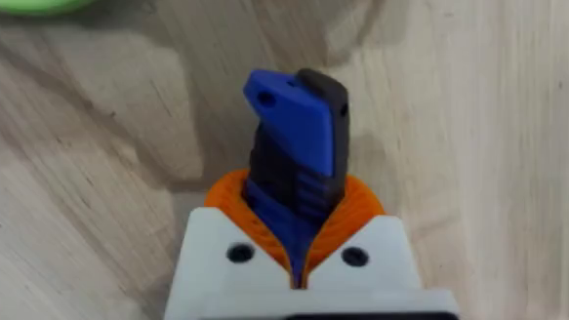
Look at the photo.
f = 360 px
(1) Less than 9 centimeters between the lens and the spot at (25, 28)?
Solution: no
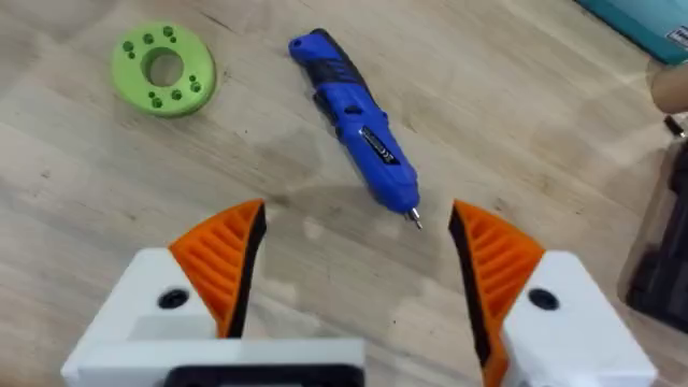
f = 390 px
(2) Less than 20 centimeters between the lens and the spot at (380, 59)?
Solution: no
